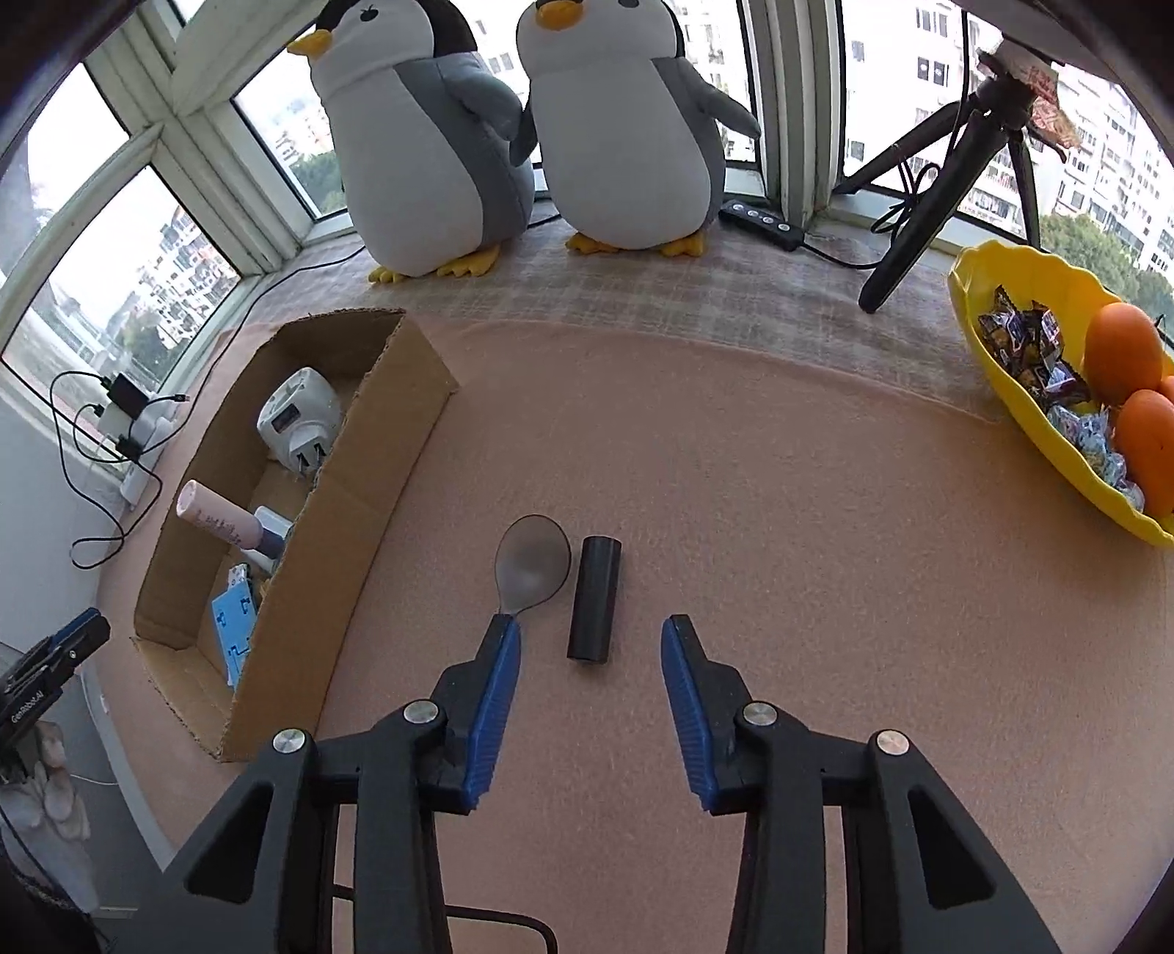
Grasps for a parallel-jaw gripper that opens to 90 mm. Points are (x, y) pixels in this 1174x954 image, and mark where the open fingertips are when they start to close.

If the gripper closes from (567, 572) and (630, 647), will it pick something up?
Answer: No

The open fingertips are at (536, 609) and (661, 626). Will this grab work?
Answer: Yes

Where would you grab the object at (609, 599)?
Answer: [[555, 598], [643, 605]]

